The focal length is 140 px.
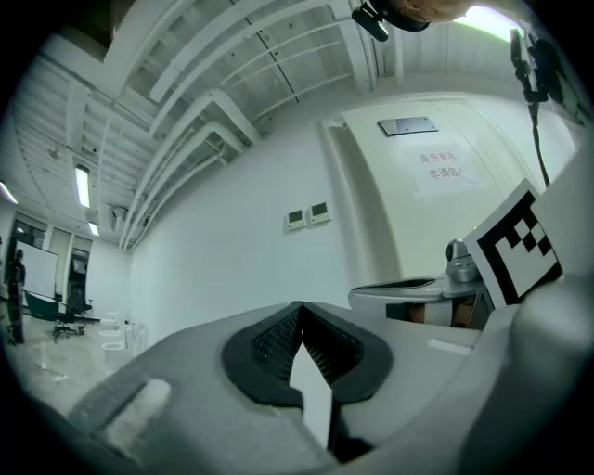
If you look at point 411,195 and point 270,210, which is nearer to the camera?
point 411,195

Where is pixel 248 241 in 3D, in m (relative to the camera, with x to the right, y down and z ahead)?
(-0.252, 0.037, 0.682)

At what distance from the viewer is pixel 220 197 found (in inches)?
35.72

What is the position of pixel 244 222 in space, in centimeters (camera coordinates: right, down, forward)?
(-29.1, -6.6, 72.9)

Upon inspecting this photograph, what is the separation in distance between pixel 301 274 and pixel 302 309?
1.436ft

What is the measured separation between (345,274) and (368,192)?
0.316m

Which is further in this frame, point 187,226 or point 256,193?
point 187,226

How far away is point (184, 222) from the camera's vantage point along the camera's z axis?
1.097m

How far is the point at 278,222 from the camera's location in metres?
0.631

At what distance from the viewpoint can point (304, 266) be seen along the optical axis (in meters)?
0.528

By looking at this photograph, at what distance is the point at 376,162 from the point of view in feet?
1.456

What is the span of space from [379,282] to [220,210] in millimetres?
963

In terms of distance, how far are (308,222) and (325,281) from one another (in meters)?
0.242

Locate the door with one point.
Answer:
(437, 167)

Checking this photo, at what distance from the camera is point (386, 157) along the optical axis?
0.435 metres

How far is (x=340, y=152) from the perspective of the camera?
58.8 cm

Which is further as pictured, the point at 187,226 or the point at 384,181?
the point at 187,226

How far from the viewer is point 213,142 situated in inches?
34.83
